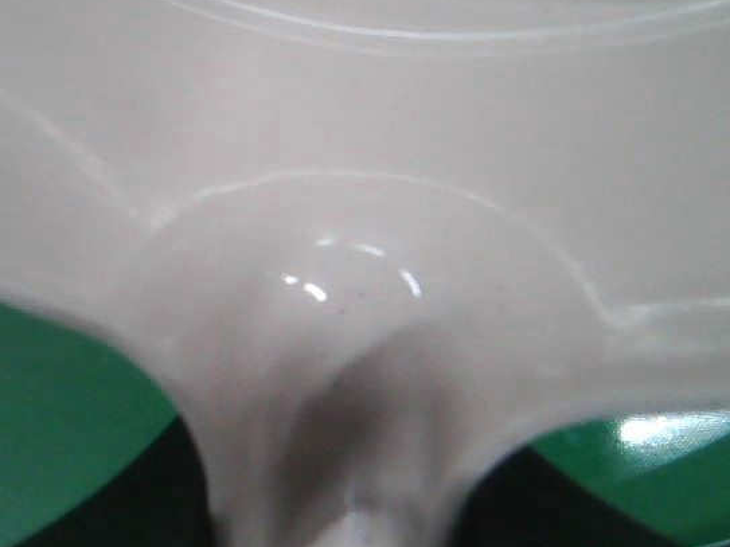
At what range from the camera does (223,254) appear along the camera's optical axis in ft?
0.361

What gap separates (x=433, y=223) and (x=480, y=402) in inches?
1.22

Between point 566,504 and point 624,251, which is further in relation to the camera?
point 624,251

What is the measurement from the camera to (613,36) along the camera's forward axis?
0.114 m

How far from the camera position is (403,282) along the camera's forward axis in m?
0.111

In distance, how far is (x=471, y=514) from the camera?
7.8 centimetres

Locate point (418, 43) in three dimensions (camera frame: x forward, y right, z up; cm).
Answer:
(11.7, 1.0, 4.1)

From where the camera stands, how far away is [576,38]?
114mm

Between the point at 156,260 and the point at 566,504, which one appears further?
the point at 156,260

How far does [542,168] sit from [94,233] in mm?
77

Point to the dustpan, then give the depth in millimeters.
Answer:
[344, 141], 118 millimeters

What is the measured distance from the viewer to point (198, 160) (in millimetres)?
113

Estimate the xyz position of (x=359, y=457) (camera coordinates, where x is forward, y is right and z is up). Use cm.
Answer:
(9.3, -0.1, -2.5)

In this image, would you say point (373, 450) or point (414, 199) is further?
point (414, 199)

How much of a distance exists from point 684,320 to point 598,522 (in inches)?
1.94

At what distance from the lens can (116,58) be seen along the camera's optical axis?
4.46 inches

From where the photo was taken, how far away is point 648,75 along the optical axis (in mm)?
115

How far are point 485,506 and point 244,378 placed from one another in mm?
41
